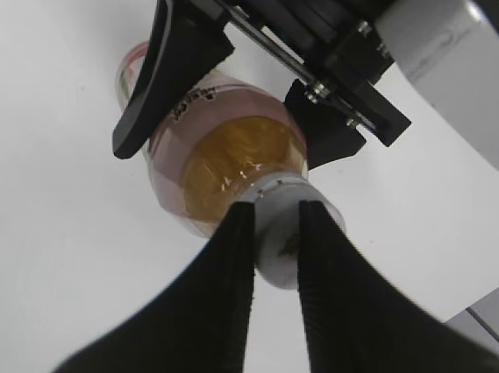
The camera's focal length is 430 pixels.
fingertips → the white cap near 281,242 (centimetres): 0.9
